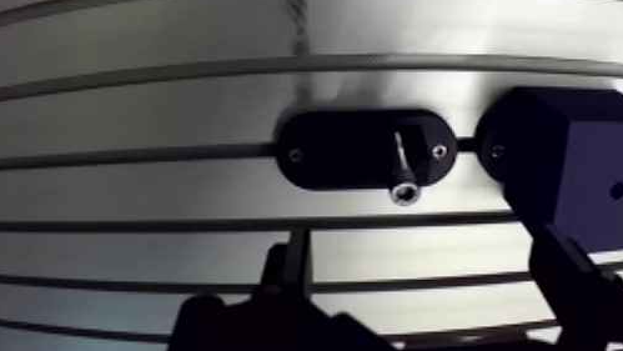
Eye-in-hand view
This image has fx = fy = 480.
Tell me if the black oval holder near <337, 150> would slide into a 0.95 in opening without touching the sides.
no
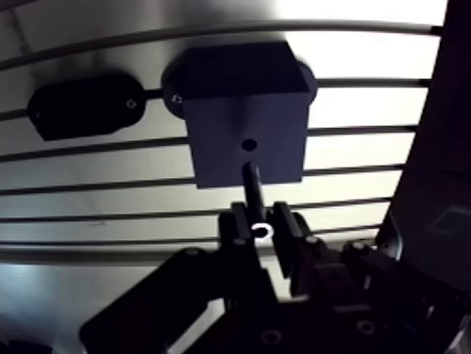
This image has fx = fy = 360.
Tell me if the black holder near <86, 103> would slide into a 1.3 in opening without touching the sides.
no
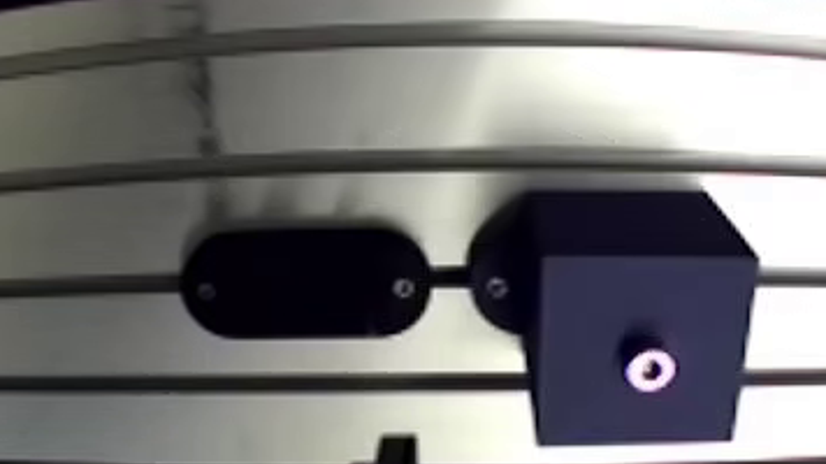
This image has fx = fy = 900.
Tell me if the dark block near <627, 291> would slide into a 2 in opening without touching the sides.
no
